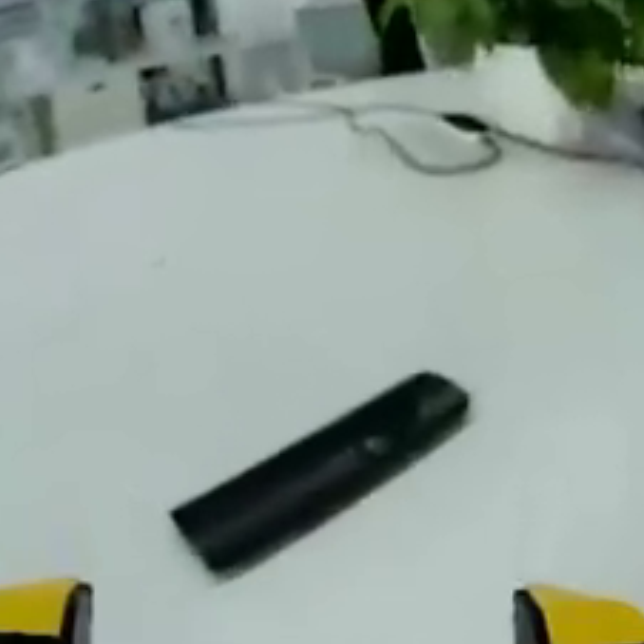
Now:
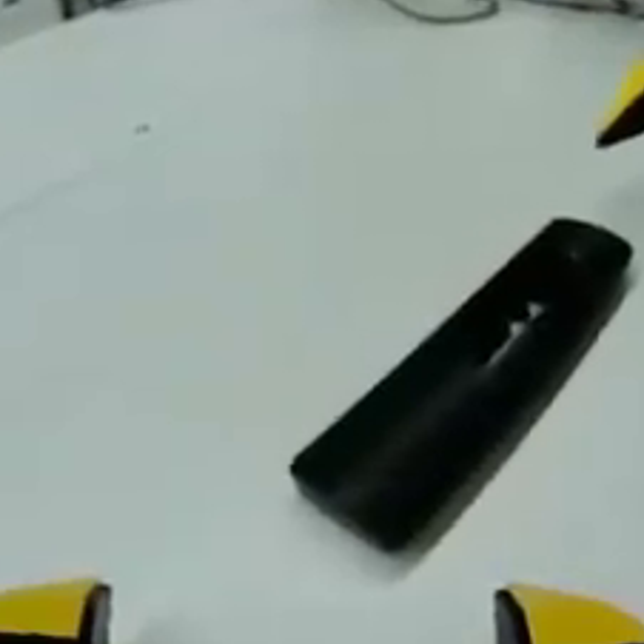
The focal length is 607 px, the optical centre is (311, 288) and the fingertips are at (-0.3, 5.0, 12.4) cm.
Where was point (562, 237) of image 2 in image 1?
[423, 389]
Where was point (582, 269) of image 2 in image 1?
[423, 421]
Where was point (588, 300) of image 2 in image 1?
[420, 440]
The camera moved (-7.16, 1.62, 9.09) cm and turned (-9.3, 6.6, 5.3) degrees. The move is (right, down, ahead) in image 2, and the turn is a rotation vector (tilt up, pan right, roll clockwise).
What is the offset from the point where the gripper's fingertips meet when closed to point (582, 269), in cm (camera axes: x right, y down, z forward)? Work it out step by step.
In image 1: (423, 421)
Lens distortion: too large to triangulate
Depth by eye ≈ 19.9 cm
Right of the camera ≈ 9.6 cm
Down from the camera ≈ -0.7 cm
Offset = (right, down, depth) - fingertips = (9.6, -0.7, 19.9) - (-0.3, 5.0, 12.4) = (9.9, -5.7, 7.5) cm
If I closed now, would that point be between the fingertips? no
